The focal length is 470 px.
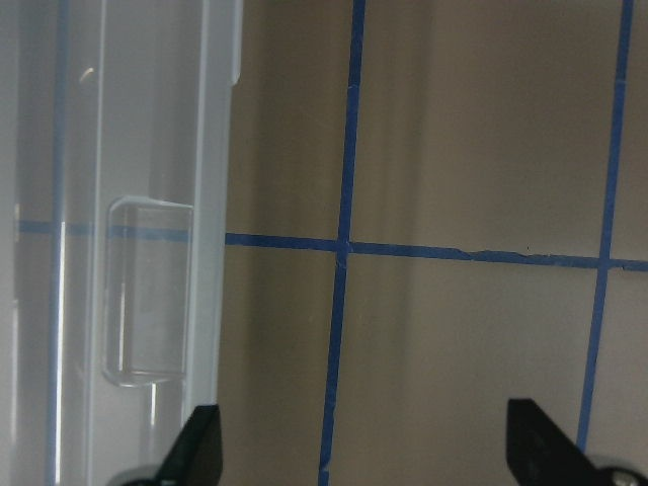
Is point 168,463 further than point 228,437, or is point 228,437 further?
point 228,437

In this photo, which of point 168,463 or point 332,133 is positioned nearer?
point 168,463

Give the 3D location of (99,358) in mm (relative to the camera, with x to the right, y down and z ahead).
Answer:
(-195, 100, 405)

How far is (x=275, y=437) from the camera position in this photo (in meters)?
0.420

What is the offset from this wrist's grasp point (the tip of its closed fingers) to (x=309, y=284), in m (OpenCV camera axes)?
(-0.026, -0.022, 0.248)

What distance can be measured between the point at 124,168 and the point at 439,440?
0.365 m

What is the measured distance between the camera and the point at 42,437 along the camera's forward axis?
1.339 ft

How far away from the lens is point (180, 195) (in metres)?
0.394

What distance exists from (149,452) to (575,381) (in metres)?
0.389

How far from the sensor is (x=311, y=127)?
39.5cm

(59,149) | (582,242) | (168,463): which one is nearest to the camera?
(168,463)

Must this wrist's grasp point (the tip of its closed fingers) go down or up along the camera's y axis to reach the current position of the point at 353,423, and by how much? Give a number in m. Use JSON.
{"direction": "down", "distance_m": 0.104}

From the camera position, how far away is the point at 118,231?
394 millimetres

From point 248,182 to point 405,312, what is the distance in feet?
0.579

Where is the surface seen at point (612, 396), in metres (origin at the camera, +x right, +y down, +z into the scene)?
(0.264, 0.142, 0.433)

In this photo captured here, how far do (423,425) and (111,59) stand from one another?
411 mm

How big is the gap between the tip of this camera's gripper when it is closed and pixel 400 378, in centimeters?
27.3

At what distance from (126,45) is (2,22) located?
0.098 metres

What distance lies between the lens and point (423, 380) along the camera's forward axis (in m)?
0.422

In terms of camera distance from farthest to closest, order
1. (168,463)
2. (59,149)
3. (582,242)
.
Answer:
(582,242) > (59,149) > (168,463)

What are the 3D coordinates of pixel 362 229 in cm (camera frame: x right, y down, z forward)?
(3.2, -1.2, 40.6)

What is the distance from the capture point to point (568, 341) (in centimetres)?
42.6

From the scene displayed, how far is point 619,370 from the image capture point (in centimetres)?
43.1

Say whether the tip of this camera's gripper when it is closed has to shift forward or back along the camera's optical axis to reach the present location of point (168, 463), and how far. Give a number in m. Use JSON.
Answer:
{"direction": "back", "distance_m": 0.048}

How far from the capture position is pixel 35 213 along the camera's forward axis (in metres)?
0.389

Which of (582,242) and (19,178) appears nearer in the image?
(19,178)

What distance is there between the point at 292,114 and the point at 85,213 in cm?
19.0
